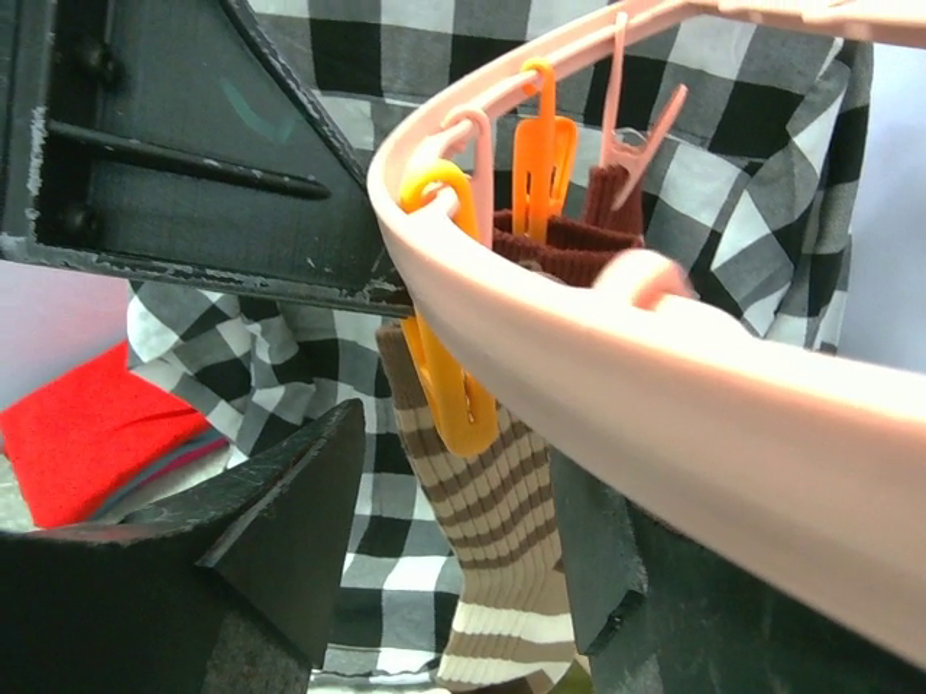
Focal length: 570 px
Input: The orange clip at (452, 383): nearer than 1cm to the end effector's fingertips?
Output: no
